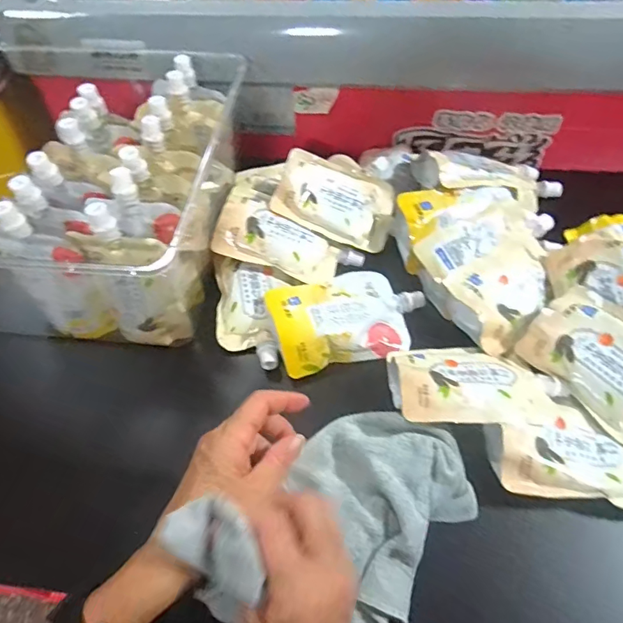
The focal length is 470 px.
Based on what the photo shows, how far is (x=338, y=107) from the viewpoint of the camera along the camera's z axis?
1.796 ft

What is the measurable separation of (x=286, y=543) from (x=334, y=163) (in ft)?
1.33

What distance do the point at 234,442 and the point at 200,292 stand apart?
0.20 meters

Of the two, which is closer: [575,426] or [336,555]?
[336,555]

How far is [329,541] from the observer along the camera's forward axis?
0.28 meters

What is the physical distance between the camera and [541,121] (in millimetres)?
542

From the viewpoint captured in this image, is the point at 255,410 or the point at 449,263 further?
the point at 449,263

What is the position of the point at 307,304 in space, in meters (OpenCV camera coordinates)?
(-0.004, -0.006, 0.443)

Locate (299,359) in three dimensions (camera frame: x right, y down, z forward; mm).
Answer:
(-11, 43, 428)

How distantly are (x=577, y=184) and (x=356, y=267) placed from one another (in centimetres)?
40.0

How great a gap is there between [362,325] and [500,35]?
38.3 centimetres

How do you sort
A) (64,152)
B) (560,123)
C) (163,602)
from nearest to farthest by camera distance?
(163,602) < (64,152) < (560,123)

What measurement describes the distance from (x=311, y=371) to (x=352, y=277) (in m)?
0.11

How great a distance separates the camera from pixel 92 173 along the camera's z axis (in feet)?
1.47

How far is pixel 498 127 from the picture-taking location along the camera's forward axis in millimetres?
552

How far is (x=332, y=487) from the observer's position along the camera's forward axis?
364 mm

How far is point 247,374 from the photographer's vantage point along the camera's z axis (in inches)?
17.91

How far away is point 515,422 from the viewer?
0.37 meters

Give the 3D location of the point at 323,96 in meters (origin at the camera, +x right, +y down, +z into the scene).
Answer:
(0.014, -0.247, 0.538)

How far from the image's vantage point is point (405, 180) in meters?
0.54

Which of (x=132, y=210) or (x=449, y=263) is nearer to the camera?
(x=132, y=210)

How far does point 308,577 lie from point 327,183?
0.37 metres

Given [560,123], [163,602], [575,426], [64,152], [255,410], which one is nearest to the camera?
[163,602]
